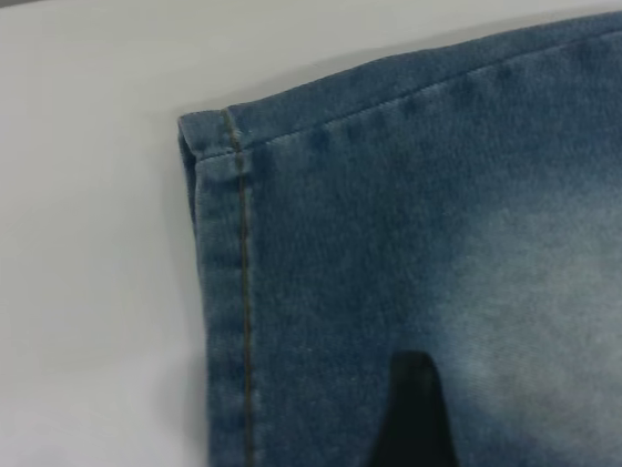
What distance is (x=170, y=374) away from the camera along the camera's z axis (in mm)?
225

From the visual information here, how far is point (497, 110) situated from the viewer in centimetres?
25.1

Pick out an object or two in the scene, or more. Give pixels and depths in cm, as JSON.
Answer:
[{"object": "leg hem", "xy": [238, 311], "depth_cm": 23.2}]

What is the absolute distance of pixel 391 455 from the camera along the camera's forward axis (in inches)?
3.52

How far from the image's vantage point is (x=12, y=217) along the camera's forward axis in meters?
0.238

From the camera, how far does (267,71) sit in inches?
10.25

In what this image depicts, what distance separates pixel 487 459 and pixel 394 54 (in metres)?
0.152

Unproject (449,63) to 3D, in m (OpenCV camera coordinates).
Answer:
(0.052, -0.064, 0.258)

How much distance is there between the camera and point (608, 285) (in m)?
0.232

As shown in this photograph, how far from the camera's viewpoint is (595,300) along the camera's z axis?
0.755 feet

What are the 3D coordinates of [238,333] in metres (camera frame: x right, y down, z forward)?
(-0.024, 0.034, 0.229)

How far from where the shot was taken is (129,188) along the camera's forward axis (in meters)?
0.244

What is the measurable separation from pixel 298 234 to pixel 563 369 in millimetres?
100

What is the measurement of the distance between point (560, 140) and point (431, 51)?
0.059m

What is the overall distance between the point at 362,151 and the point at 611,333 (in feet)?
0.348
